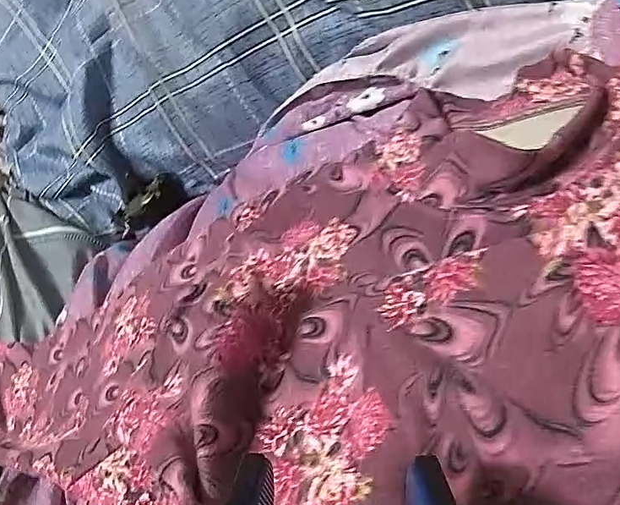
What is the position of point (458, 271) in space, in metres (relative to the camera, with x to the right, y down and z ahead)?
(0.053, 0.006, 0.182)

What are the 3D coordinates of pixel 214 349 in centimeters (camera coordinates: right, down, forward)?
(-4.3, 4.2, 22.6)

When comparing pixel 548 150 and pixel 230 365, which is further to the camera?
pixel 230 365

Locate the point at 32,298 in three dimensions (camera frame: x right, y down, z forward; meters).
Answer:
(-0.283, 0.037, 0.477)

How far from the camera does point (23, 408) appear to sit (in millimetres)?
388

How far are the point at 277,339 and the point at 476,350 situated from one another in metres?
0.099

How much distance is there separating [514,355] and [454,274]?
0.151 ft

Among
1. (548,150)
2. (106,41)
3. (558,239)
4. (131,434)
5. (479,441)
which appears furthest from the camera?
(106,41)

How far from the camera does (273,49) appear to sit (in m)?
0.373

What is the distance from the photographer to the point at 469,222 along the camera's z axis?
0.649ft

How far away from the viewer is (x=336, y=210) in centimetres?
25.5

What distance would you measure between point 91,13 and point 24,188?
0.250 meters

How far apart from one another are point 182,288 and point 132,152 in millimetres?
236

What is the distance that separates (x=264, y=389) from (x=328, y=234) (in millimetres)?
80

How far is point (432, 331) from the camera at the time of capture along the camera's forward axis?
0.562ft

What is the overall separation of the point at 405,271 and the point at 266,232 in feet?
0.333

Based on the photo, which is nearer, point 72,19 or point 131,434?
point 131,434

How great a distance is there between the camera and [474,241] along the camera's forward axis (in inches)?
7.51

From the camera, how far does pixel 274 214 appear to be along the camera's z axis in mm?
288

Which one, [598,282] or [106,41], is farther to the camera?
[106,41]

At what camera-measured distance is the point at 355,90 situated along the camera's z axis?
0.337m

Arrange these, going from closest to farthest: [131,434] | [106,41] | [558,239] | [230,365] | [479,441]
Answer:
[479,441], [558,239], [230,365], [131,434], [106,41]

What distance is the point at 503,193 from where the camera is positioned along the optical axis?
19.7 centimetres
